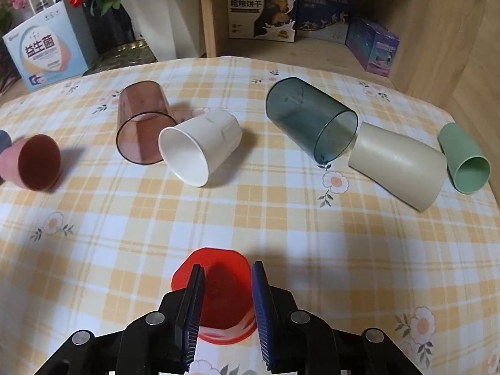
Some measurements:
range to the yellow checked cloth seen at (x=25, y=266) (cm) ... 20.5
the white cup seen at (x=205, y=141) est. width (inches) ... 2.1
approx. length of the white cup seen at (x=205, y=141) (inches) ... 3.2
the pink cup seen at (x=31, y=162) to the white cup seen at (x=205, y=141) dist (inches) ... 8.7
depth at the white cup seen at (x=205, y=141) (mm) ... 206
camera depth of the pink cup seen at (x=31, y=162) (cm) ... 22.5
